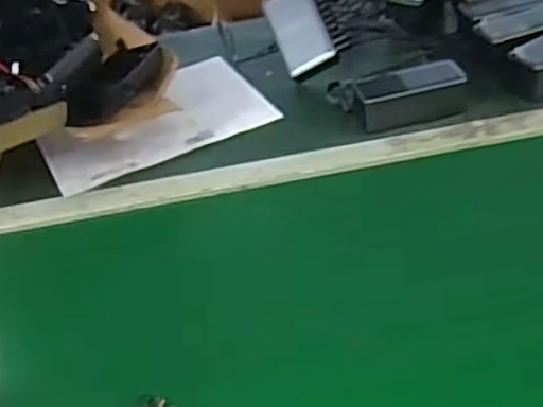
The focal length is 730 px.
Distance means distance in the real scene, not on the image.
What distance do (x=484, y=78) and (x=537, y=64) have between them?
9.6cm

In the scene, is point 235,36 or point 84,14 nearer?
point 84,14

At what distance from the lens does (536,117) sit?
872 mm

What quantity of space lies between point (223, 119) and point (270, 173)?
0.140m

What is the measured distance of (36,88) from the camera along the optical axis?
787 millimetres

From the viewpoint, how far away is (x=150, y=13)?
2.191m

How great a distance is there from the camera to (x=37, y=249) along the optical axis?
2.738 ft

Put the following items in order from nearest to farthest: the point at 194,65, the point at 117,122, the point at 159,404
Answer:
the point at 159,404, the point at 117,122, the point at 194,65

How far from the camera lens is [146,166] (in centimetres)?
89.6

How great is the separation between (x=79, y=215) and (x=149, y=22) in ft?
4.582

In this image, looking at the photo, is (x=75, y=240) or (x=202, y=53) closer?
(x=75, y=240)

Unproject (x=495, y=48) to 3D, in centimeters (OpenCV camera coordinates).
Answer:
(29.0, -20.1, 94.6)

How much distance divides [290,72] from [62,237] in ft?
1.238

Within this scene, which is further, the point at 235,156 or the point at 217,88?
the point at 217,88

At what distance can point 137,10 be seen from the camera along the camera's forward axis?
2194 millimetres

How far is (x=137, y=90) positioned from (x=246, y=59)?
25.3 cm

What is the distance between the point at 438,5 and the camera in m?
1.162

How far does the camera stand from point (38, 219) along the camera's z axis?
82.8cm

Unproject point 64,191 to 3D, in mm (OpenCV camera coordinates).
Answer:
(-249, -15, 874)

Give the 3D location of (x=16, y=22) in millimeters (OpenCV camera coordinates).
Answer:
(-318, -226, 910)

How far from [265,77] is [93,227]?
34.0cm

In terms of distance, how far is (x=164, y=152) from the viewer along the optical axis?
3.008ft

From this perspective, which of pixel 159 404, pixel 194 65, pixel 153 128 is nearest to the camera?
pixel 159 404
